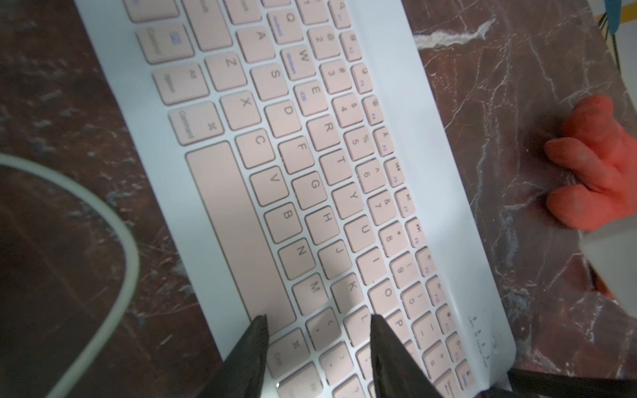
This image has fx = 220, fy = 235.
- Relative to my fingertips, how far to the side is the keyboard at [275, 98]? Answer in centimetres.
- left: 2.0 cm
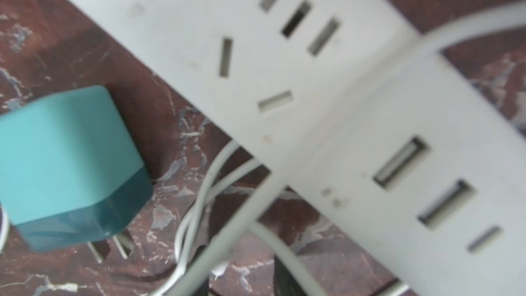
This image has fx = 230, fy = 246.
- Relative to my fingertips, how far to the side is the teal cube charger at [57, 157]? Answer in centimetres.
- left: 5.4 cm
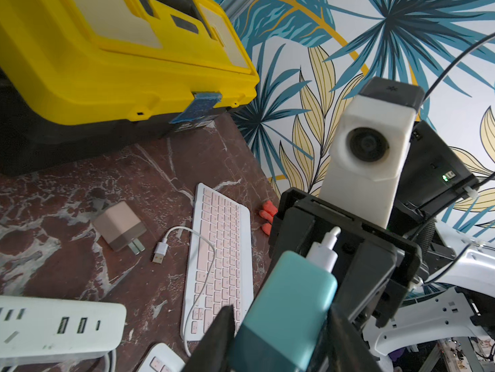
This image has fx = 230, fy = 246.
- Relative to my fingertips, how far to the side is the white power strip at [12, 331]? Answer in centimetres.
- left: 20.8 cm
